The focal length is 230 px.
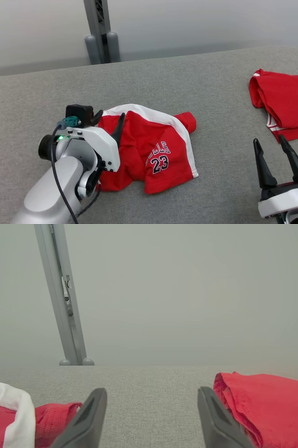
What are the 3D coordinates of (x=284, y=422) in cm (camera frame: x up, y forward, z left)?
(-8.8, 21.9, -14.1)

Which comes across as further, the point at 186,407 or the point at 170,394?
the point at 170,394

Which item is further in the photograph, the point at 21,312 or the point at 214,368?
the point at 21,312

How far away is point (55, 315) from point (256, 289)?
589mm

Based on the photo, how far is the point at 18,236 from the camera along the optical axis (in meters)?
0.642

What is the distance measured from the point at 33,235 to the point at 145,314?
36.1 centimetres

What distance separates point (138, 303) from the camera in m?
0.689

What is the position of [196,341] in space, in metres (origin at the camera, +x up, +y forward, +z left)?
(-0.019, 0.713, -0.147)

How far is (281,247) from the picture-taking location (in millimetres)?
608

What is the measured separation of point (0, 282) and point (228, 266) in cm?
64.9

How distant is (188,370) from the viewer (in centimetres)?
41.2

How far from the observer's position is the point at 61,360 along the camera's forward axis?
0.760m

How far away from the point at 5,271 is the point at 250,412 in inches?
28.73

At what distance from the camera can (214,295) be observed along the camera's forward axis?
66.2 centimetres

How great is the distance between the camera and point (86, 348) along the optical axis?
2.474 ft

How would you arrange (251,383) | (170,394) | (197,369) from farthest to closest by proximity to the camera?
(197,369) > (170,394) > (251,383)

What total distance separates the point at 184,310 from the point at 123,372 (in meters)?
0.344

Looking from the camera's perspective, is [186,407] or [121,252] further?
[121,252]

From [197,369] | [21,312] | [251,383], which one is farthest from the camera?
[21,312]

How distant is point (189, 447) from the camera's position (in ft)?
0.736

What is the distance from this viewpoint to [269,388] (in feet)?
0.930

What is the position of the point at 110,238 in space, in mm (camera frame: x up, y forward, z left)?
(254, 640, 101)

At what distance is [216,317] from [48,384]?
1.650 feet
